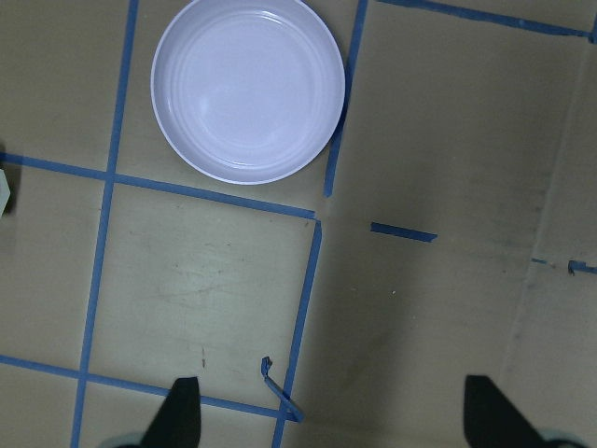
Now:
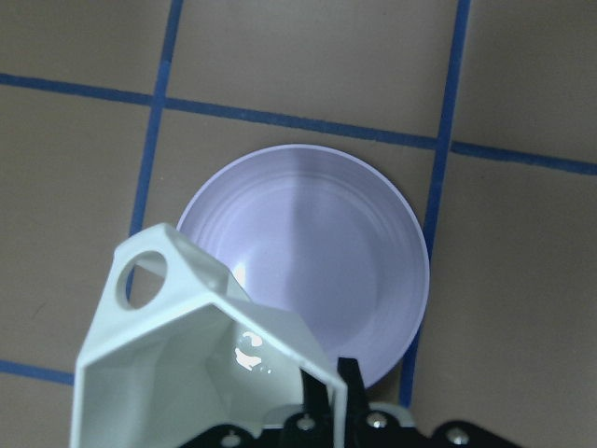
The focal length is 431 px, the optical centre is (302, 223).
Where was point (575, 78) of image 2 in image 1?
out of view
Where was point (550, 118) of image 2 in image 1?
out of view
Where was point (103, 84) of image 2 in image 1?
out of view
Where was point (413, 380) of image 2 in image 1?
[337, 166]
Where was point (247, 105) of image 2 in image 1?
out of view
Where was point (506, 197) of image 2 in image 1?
[409, 35]
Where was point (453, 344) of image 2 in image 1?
[366, 141]
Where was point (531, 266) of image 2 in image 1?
[423, 86]
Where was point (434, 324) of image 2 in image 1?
[353, 127]
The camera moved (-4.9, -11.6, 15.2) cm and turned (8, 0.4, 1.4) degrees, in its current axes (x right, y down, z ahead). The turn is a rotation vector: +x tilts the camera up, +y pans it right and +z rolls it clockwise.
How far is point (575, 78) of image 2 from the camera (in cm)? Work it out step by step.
Match in image 1: out of view, so can't triangulate
Depth ≈ 32.8 cm
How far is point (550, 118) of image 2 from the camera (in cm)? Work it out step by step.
Match in image 1: out of view, so can't triangulate
Depth ≈ 32.8 cm
